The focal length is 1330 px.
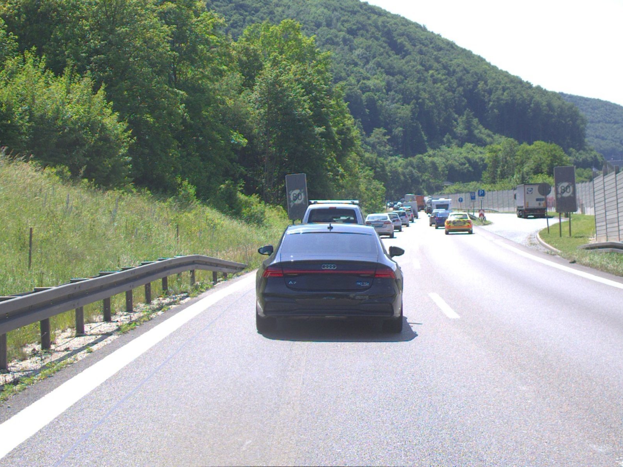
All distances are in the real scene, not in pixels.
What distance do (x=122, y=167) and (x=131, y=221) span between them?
14.6 metres

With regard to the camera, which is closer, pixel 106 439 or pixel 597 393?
pixel 106 439

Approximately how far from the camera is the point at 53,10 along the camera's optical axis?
64733mm

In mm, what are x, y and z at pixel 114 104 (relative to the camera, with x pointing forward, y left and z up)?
(56795, 8394, 5453)

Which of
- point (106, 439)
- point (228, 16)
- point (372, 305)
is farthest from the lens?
point (228, 16)

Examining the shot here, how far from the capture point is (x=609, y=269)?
1413 inches

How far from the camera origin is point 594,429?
9656 mm

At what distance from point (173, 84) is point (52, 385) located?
56260mm

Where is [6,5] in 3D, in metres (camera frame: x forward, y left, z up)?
(64.19, 14.73, 10.93)

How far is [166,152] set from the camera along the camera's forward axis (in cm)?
6423

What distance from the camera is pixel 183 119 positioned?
6449 cm

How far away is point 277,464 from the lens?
26.7ft

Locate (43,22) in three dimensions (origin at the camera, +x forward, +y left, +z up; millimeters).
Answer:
(65734, 13214, 10333)

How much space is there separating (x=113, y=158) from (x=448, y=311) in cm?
3671

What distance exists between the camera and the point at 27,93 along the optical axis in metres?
53.6

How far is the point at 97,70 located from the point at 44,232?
36.6m

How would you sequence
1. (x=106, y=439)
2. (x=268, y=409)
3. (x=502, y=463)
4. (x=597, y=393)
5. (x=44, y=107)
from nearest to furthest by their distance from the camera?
(x=502, y=463) → (x=106, y=439) → (x=268, y=409) → (x=597, y=393) → (x=44, y=107)

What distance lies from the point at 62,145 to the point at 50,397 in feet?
144

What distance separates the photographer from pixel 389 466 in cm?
816

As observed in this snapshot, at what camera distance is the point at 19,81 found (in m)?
55.4

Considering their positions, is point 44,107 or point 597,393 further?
point 44,107

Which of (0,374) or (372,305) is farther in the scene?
(372,305)

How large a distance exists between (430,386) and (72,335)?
715 cm
